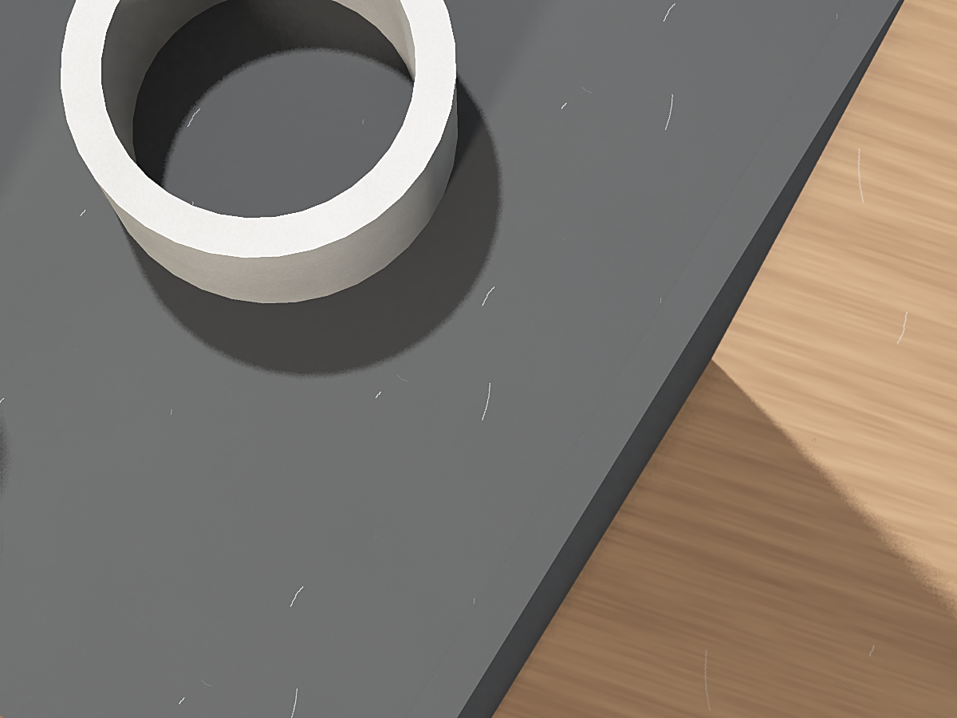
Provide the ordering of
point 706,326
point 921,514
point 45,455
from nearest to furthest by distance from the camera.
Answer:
point 45,455 < point 706,326 < point 921,514

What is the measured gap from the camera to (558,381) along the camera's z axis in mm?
547

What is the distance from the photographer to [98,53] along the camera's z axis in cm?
51.4

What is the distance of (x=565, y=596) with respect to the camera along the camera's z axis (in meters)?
1.10

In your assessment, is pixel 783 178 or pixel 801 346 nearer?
pixel 783 178

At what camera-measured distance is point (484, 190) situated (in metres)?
0.56

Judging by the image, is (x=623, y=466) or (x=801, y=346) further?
(x=801, y=346)

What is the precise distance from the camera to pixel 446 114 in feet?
1.68

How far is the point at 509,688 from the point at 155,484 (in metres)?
0.58

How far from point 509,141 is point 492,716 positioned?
1.902ft

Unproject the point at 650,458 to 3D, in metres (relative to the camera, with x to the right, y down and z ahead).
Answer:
(0.090, 0.052, 1.116)

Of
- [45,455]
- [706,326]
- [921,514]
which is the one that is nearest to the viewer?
[45,455]

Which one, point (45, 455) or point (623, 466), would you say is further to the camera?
point (623, 466)

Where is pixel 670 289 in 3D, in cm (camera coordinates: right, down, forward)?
(5.0, -1.8, 55.2)

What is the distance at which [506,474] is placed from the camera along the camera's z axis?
542mm

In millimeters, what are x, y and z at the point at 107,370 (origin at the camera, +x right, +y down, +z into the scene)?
(-95, 3, 548)

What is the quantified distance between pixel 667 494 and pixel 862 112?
23.7 centimetres

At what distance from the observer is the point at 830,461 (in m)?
1.12

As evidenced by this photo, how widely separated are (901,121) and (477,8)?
0.64 meters

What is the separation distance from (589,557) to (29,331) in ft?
1.94

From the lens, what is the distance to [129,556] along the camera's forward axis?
538 mm

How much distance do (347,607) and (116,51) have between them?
0.15 m

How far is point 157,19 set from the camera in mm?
549
